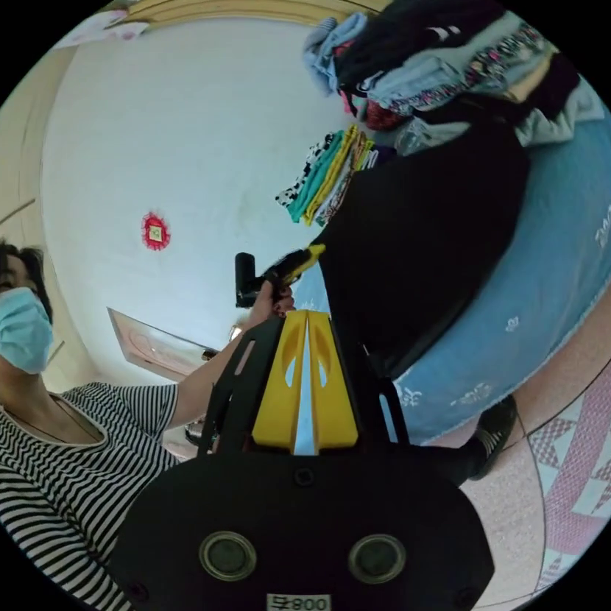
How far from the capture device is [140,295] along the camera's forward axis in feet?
5.00

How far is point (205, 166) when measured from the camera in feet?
3.32

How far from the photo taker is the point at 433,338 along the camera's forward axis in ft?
0.78

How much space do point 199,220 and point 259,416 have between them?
146.4 cm

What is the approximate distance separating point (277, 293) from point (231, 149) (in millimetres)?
1133

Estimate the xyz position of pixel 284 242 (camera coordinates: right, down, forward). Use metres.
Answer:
(-0.139, -0.419, 1.345)

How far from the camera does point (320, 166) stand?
712mm

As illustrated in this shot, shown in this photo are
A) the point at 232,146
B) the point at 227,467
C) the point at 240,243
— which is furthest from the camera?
the point at 240,243

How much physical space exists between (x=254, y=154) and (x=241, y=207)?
0.34 meters

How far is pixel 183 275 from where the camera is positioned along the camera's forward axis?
1.45 metres

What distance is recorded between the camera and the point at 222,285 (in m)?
1.53

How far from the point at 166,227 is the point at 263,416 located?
160.5 centimetres

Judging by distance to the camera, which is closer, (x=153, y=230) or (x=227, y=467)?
(x=227, y=467)

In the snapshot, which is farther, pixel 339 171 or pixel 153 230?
pixel 153 230

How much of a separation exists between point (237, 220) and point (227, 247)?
208mm

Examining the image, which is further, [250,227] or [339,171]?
[250,227]

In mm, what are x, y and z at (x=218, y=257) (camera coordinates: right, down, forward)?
(-616, -346, 1380)

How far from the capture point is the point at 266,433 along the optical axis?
0.06 metres

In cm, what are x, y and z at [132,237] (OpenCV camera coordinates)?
(-130.5, -53.4, 120.5)

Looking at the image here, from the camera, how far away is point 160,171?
0.98 metres

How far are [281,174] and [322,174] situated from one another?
48.2cm

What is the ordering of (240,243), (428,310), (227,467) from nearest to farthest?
(227,467)
(428,310)
(240,243)

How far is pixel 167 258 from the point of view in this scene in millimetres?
1349
